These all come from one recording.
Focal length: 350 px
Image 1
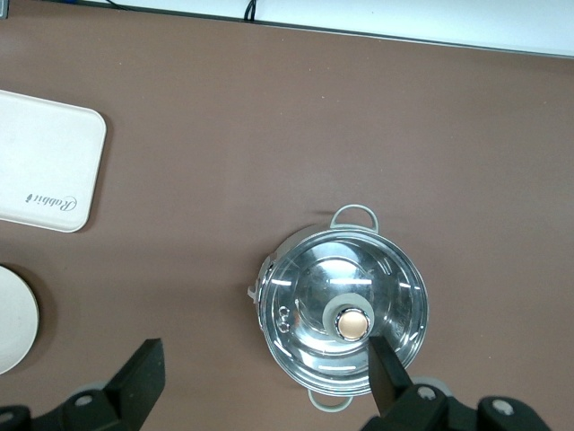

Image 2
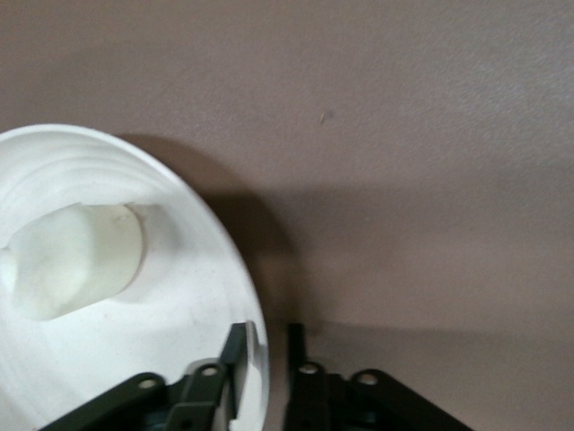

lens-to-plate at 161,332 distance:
172 mm.
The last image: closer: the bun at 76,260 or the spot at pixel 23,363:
The bun at 76,260.
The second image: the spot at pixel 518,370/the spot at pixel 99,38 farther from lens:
The spot at pixel 99,38.
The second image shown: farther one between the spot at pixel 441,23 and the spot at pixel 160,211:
The spot at pixel 160,211.
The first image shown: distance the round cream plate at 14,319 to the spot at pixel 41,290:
64 mm.
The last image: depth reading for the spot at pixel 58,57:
171 mm.
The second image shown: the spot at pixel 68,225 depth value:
135 mm.
